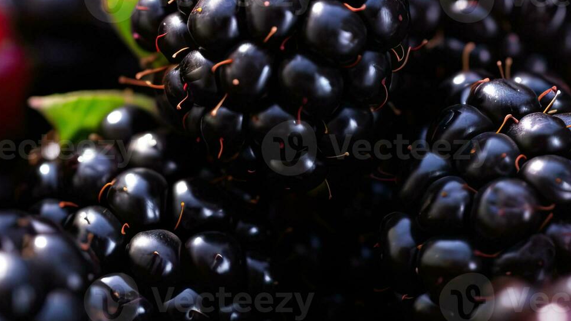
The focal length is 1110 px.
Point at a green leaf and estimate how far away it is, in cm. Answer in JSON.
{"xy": [85, 109], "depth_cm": 10.2}
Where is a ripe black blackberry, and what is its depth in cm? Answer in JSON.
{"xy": [518, 190], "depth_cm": 7.8}
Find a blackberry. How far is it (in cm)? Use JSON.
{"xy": [171, 256], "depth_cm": 8.5}
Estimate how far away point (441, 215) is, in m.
0.080
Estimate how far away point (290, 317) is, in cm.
8.9
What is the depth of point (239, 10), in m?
0.083
